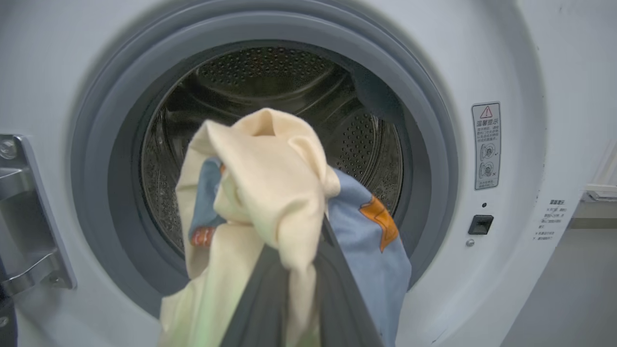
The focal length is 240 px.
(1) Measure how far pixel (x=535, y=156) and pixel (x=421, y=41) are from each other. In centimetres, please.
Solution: From pixel (x=535, y=156) to pixel (x=421, y=41) it is 14.4 centimetres.
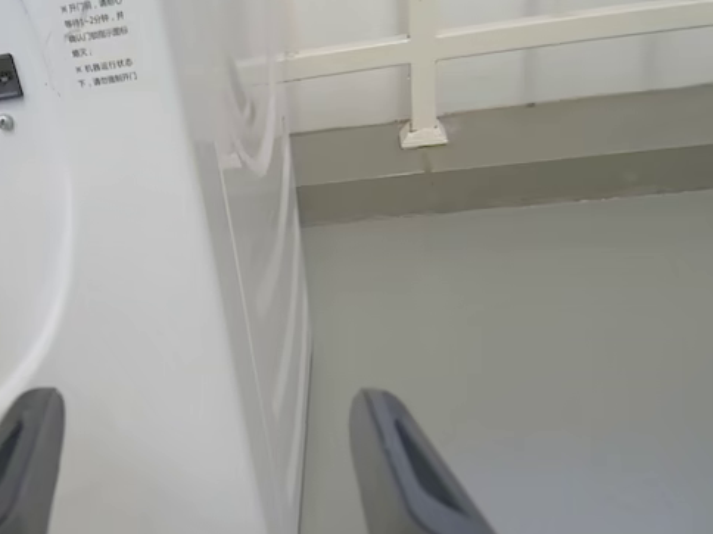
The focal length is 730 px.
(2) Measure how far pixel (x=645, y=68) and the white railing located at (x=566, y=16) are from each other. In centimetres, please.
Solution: From pixel (x=645, y=68) to the white railing located at (x=566, y=16) it is 18.1 centimetres.
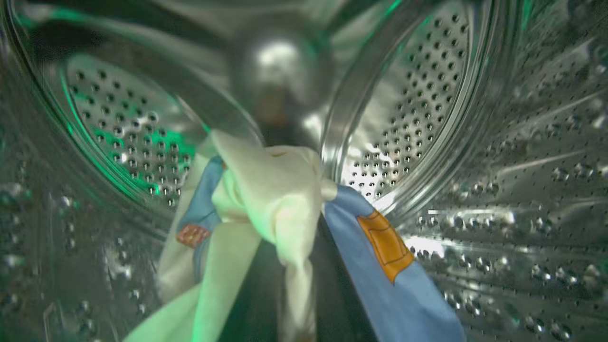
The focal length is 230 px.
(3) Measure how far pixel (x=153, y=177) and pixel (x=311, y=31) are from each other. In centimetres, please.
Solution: From pixel (x=153, y=177) to pixel (x=311, y=31) it is 25.7 centimetres.
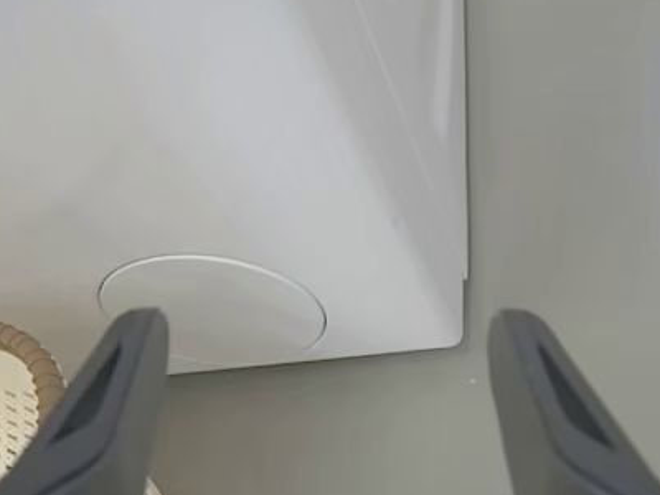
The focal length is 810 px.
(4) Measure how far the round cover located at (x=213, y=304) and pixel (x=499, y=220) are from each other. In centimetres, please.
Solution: From the round cover located at (x=213, y=304) to pixel (x=499, y=220) it is 16.0 centimetres.
